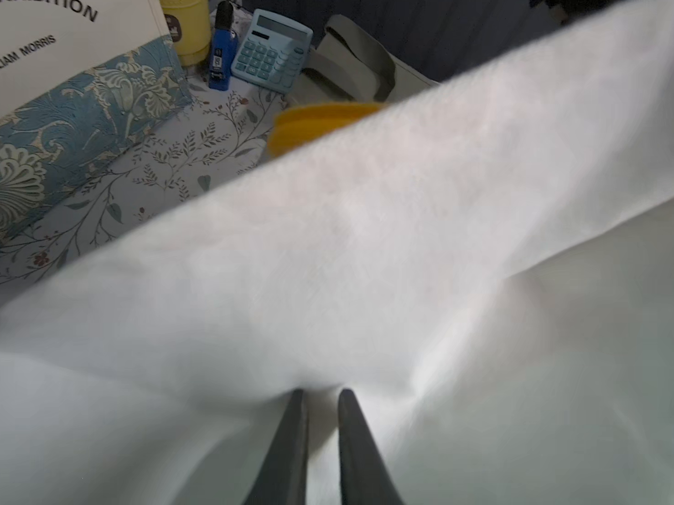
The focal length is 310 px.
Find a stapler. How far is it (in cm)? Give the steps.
Pixel: (222, 53)
Endpoints: (217, 89), (230, 1)
Size in the image = √((230 - 217)² + (89 - 1)²) = 89 px
Physical size ≈ 16.1 cm
Depth = focal length × physical size / size in the image = 310 × 16.1 / 89 = 56.1 cm
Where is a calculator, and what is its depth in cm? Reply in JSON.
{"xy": [269, 50], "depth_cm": 57.5}
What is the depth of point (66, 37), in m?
0.35
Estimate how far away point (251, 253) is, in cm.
6.3
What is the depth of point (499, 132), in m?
0.06
